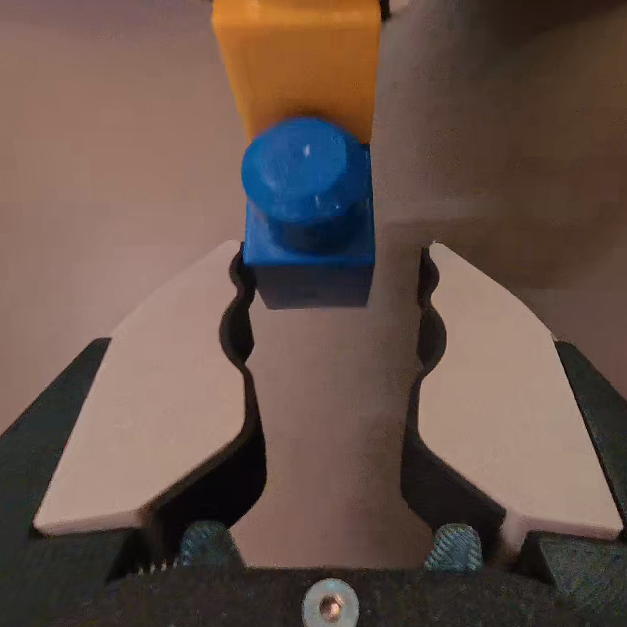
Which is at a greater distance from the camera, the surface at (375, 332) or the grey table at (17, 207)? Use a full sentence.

Of the surface at (375, 332) and the grey table at (17, 207), the camera is farther from the grey table at (17, 207).

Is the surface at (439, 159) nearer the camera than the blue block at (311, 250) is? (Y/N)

N

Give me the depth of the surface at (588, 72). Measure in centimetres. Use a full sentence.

The distance from the camera to the surface at (588, 72) is 21.9 centimetres.

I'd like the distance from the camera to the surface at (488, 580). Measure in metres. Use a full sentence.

The camera is separated from the surface at (488, 580) by 0.053 metres.

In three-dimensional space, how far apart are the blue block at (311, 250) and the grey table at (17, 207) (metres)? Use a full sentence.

The distance from the blue block at (311, 250) to the grey table at (17, 207) is 0.211 metres.

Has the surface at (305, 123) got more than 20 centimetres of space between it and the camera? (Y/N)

N

